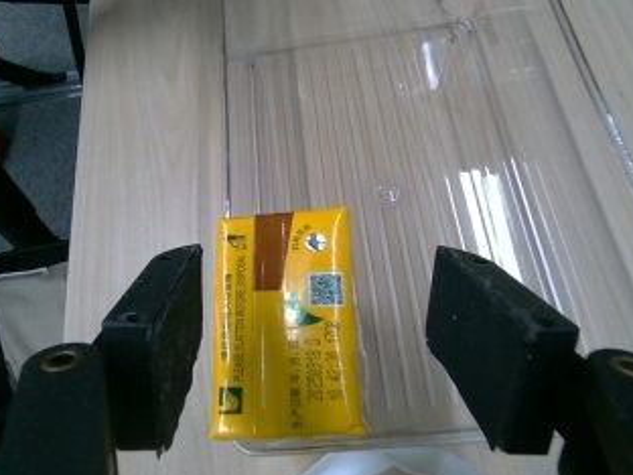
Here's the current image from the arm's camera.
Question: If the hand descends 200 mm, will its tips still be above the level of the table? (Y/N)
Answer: N.

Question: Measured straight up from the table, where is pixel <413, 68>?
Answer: ~0 mm.

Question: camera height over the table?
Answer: ~231 mm.

